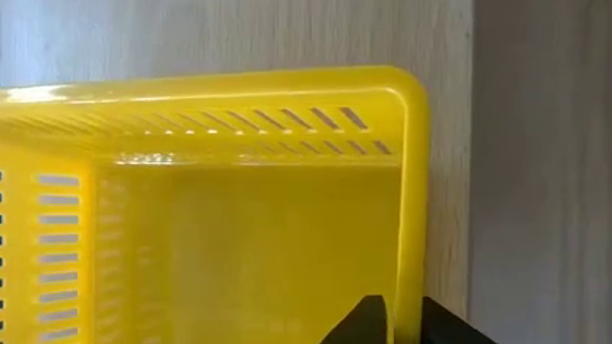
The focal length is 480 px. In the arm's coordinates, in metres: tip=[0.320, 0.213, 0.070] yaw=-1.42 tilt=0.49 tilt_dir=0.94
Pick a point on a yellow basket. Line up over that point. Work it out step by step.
Yellow basket: pixel (151, 226)
Where the gripper would land: (456, 287)
Error right in the image ≈ -0.109 m
Error up in the image ≈ 0.023 m
Image right, in the arm's axes = (cos(yaw), sin(yaw)) = (cos(-1.42), sin(-1.42)) = (0.150, -0.989)
Image up, in the arm's axes = (-sin(yaw), cos(yaw)) = (0.989, 0.150)
Move = error right * image right + error up * image up = -0.109 * (0.150, -0.989) + 0.023 * (0.989, 0.150) = (0.006, 0.111) m
Target = tip + move = (0.320, 0.213) + (0.006, 0.111) = (0.326, 0.324) m
Length of the move = sqrt(0.006^2 + 0.111^2) = 0.111 m
Lined up to begin with (within 0.02 m)? 0.111 >= 0.02, so no
